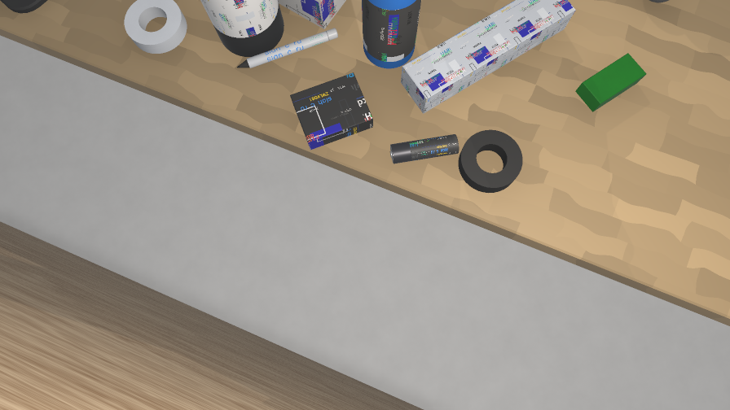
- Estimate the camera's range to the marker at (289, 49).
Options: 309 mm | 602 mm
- 602 mm
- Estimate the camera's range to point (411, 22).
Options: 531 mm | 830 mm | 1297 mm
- 531 mm
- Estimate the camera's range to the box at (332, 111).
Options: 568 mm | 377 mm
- 568 mm
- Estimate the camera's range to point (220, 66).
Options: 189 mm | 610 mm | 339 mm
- 610 mm
